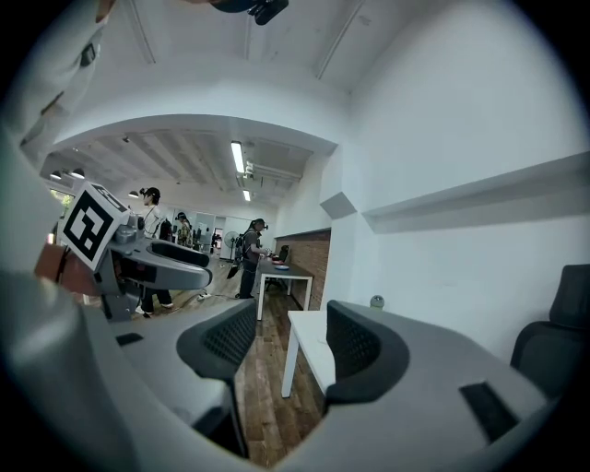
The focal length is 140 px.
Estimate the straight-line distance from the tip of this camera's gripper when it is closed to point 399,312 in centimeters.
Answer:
99.6

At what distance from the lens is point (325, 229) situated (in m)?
1.711

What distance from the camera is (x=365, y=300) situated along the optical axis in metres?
0.983

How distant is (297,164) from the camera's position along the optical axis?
3094mm

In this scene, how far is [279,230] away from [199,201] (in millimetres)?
3112

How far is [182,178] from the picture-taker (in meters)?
4.097

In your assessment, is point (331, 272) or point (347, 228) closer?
point (347, 228)

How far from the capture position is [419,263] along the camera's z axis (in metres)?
0.632

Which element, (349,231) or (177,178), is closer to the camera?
(349,231)

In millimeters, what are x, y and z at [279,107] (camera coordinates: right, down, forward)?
(-128, -1155, 1029)

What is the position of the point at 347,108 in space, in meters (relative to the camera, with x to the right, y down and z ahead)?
(0.611, -1.418, 1.220)

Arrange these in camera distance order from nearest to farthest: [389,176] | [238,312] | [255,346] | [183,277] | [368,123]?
[238,312] < [183,277] < [389,176] < [368,123] < [255,346]

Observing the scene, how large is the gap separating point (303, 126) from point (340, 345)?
1.423 m

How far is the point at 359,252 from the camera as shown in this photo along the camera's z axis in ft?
3.270

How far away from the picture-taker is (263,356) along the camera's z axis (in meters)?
1.120

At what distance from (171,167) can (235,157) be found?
3014mm

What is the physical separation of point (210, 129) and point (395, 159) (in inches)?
63.11

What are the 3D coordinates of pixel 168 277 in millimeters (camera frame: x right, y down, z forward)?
(-129, 47, 111)

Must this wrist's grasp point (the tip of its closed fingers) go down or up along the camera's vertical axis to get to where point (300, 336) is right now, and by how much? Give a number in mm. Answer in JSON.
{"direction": "down", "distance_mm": 411}

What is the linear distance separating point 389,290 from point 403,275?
15.5 centimetres

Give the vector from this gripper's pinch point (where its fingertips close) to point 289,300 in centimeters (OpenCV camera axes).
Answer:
(-7.1, 138.2, 261.5)

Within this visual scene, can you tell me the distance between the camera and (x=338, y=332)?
0.240ft

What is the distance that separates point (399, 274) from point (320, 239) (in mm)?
1366

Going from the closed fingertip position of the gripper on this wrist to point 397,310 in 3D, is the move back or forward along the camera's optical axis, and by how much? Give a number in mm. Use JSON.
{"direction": "forward", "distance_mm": 593}

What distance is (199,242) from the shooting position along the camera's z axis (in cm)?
434.5

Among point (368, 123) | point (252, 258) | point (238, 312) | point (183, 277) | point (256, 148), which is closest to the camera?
point (238, 312)
